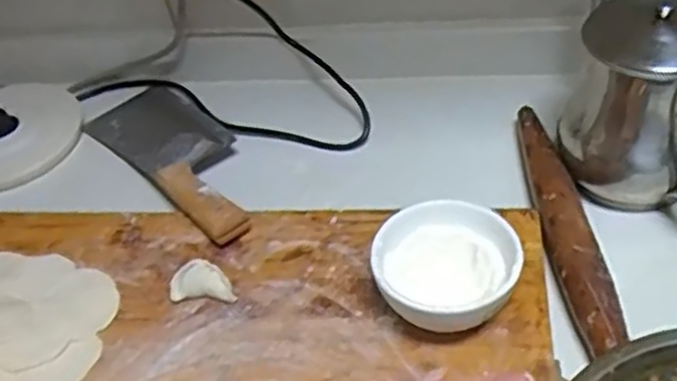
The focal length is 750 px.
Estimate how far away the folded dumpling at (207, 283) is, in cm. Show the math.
Opposite edges: (169, 297), (237, 297)
Real span ≈ 5.0 cm
Apparent span = 237 − 169 = 68 px
Depth = focal length × real span / apparent span = 750 × 5.0 / 68 = 55.1 cm
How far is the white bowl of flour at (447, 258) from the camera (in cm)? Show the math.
Opposite edges: (370, 266), (523, 266)
Real span ≈ 10.4 cm
Apparent span = 523 − 370 = 153 px
Depth = focal length × real span / apparent span = 750 × 10.4 / 153 = 51.0 cm
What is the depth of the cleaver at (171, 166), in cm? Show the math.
Opposite edges: (110, 109), (249, 227)
Real span ≈ 16.3 cm
Apparent span = √((249 − 110)² + (227 − 109)²) = 182 px
Depth = focal length × real span / apparent span = 750 × 16.3 / 182 = 67.2 cm
